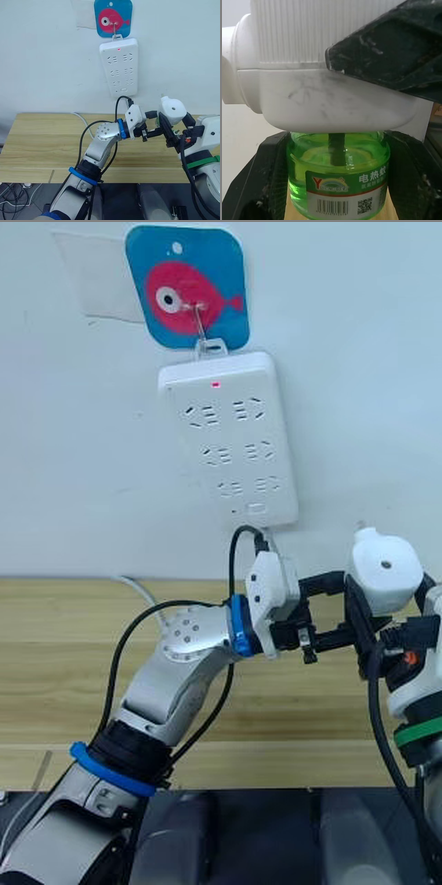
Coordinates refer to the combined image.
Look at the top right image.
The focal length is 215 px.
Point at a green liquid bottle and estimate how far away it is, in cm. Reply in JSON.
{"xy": [336, 174], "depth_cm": 6.9}
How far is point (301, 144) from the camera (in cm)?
7.8
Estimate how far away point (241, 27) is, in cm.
6.1
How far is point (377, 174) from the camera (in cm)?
7.1
